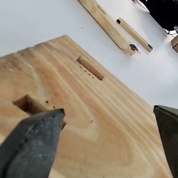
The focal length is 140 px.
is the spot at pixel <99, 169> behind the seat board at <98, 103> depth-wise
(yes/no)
No.
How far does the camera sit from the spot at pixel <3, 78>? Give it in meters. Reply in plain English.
From the lens, the spot at pixel <3, 78> is about 0.117 m away.
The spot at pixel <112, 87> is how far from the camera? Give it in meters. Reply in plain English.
Along the camera's viewing axis, the spot at pixel <112, 87> is 0.194 m out.
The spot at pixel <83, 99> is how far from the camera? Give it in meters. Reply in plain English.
The camera's distance to the spot at pixel <83, 99> comes out to 0.148 m.
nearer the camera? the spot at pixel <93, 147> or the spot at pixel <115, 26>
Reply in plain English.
Of the spot at pixel <93, 147> and the spot at pixel <115, 26>, the camera is closer to the spot at pixel <93, 147>.
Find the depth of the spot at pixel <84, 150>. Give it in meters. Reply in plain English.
The spot at pixel <84, 150> sits 0.107 m from the camera.
